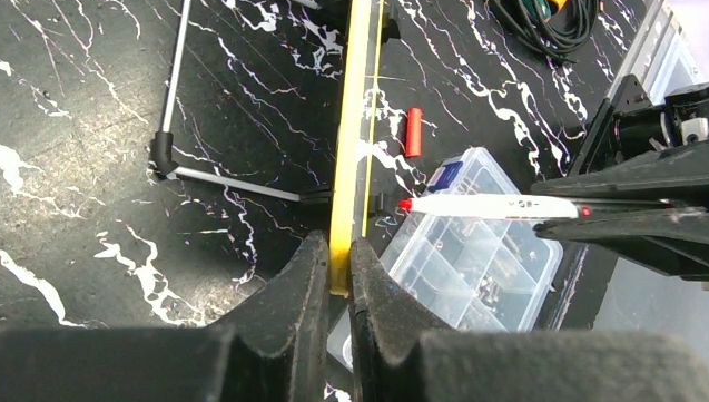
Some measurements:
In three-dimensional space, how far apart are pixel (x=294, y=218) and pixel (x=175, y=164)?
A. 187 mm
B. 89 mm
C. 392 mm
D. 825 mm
B
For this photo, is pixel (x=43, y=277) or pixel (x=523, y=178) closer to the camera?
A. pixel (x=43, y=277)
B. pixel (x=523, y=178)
A
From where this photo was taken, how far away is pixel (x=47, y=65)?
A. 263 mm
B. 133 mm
A
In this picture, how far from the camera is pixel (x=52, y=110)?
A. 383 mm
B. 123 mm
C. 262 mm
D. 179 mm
C
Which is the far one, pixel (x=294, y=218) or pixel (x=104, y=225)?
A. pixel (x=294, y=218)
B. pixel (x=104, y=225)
A
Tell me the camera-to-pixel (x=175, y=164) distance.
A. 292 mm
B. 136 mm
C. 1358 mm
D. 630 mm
A
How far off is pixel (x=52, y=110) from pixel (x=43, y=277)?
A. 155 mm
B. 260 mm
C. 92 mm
C
